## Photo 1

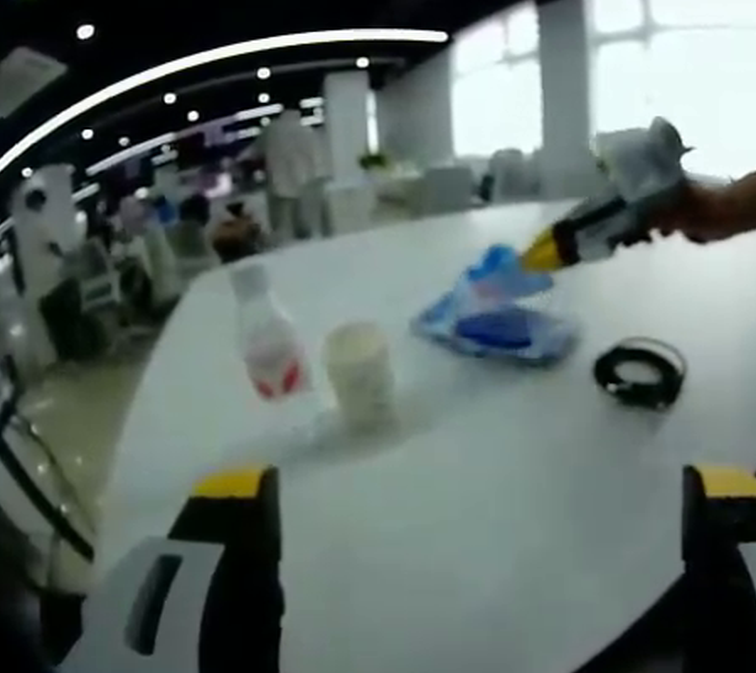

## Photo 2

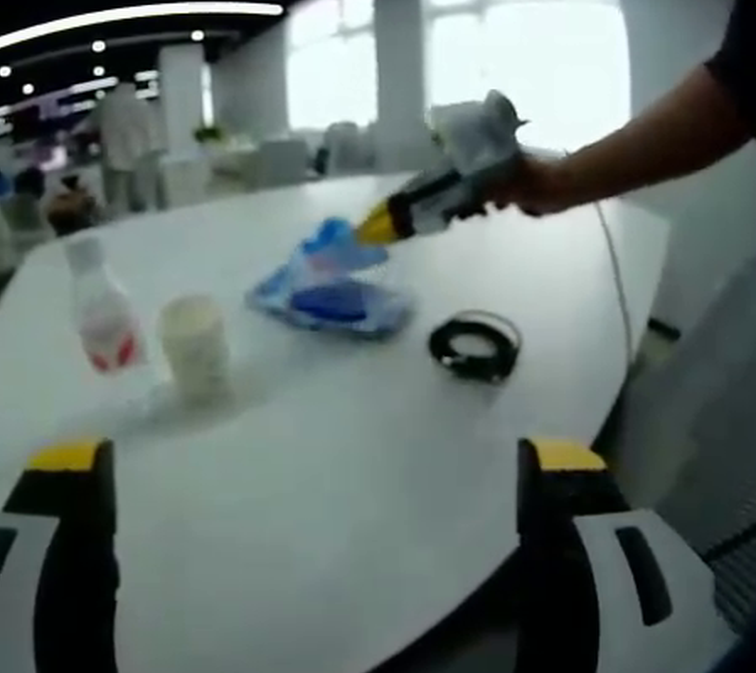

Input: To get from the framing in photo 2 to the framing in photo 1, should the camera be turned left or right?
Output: left
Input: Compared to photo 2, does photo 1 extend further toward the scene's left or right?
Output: left
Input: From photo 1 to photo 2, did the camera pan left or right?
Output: right
